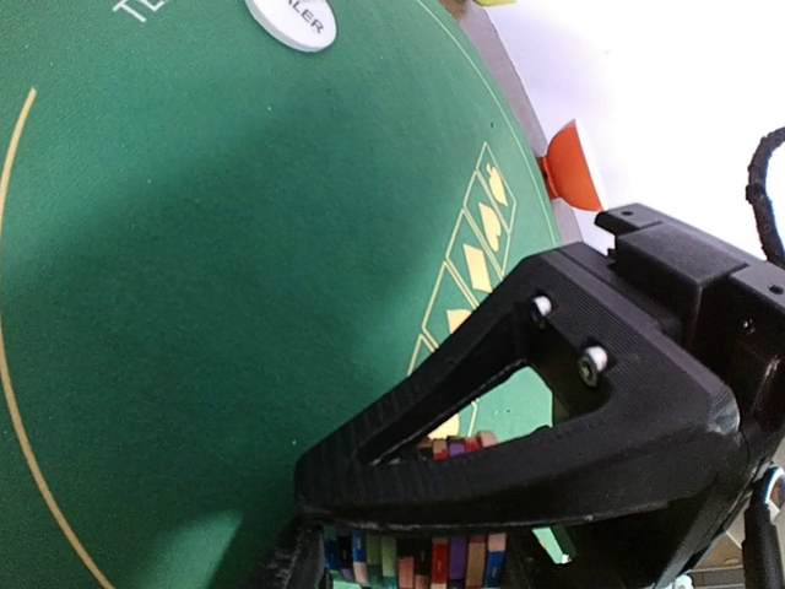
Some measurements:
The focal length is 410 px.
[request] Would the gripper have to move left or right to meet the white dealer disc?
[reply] It's left for the white dealer disc.
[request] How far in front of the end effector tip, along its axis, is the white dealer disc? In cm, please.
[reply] Around 9.6 centimetres forward.
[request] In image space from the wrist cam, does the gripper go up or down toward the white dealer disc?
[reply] Looks like up.
